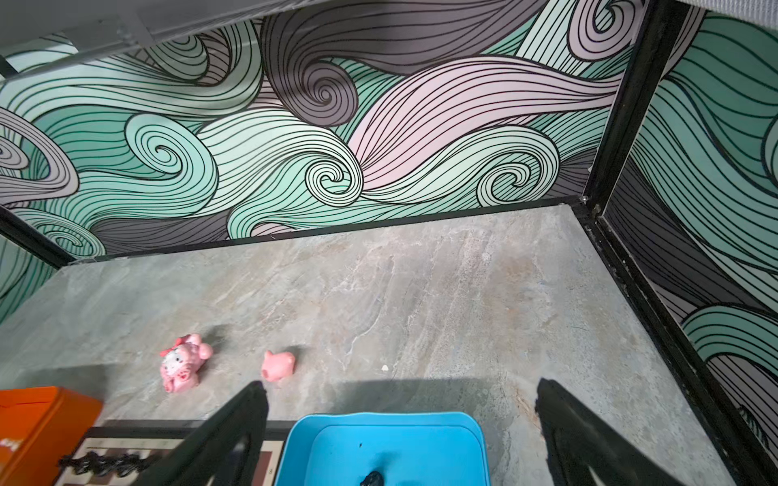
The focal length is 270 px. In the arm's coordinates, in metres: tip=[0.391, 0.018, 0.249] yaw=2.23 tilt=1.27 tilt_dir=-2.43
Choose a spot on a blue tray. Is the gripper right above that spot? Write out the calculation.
Blue tray: pixel (419, 449)
Where the gripper would land: below the image
Offset right in the image ~ -0.014 m
Offset up in the image ~ 0.029 m
Image right, in the arm's axes = (cos(yaw), sin(yaw)) = (cos(2.23), sin(2.23)) = (-0.612, 0.790)
Image up, in the arm's axes = (-sin(yaw), cos(yaw)) = (-0.790, -0.612)
Move = offset right * image right + offset up * image up = -0.014 * (-0.612, 0.790) + 0.029 * (-0.790, -0.612) = (-0.014, -0.029) m
New position = tip + move = (0.391, 0.018) + (-0.014, -0.029) = (0.377, -0.011) m
Distance to move = sqrt((-0.014)**2 + (-0.029)**2) = 0.032 m
Lined up (within 0.02 m)? 0.032 >= 0.02, so no
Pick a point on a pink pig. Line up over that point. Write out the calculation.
Pink pig: pixel (187, 355)
Where the gripper would land: below the image
Offset right in the image ~ -0.321 m
Offset up in the image ~ 0.133 m
Image right, in the arm's axes = (cos(yaw), sin(yaw)) = (cos(2.23), sin(2.23)) = (-0.612, 0.790)
Image up, in the arm's axes = (-sin(yaw), cos(yaw)) = (-0.790, -0.612)
Move = offset right * image right + offset up * image up = -0.321 * (-0.612, 0.790) + 0.133 * (-0.790, -0.612) = (0.091, -0.335) m
New position = tip + move = (0.391, 0.018) + (0.091, -0.335) = (0.482, -0.317) m
Distance to move = sqrt(0.091**2 + (-0.335)**2) = 0.347 m
Lined up to begin with (within 0.02 m)? 0.347 >= 0.02, so no
